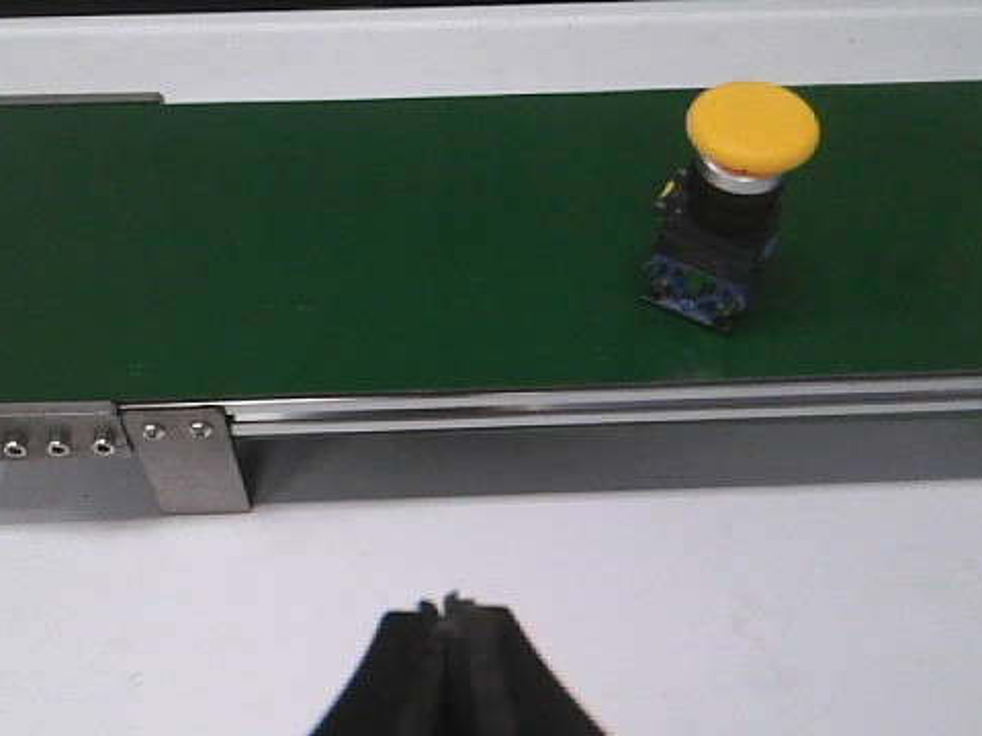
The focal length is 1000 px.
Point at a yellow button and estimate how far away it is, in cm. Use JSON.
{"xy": [753, 127], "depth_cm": 30.8}
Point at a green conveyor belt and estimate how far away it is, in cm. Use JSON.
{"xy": [248, 250], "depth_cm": 36.7}
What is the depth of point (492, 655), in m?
0.104
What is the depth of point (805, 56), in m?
0.539
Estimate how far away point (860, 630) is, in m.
0.362
